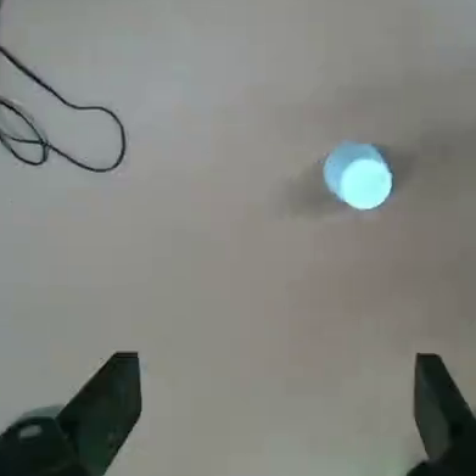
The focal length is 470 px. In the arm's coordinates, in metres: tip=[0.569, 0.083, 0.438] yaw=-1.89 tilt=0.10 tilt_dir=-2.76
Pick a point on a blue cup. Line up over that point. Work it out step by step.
Blue cup: at (358, 177)
Going straight down, the gripper lands at: (280, 177)
Gap right in the picture ≈ 0.083 m
Gap up in the picture ≈ 0.011 m
Picture right, in the arm's axes = (cos(yaw), sin(yaw)) = (cos(-1.89), sin(-1.89)) = (-0.314, -0.949)
Picture up, in the arm's axes = (-sin(yaw), cos(yaw)) = (0.949, -0.314)
Move = gap right * picture right + gap up * picture up = 0.083 * (-0.314, -0.949) + 0.011 * (0.949, -0.314) = (-0.016, -0.082) m
New position = tip + move = (0.569, 0.083) + (-0.016, -0.082) = (0.553, 0.001) m
Length of the move = sqrt((-0.016)^2 + (-0.082)^2) = 0.084 m
Lined up before moving (within 0.02 m)? 0.084 >= 0.02, so no
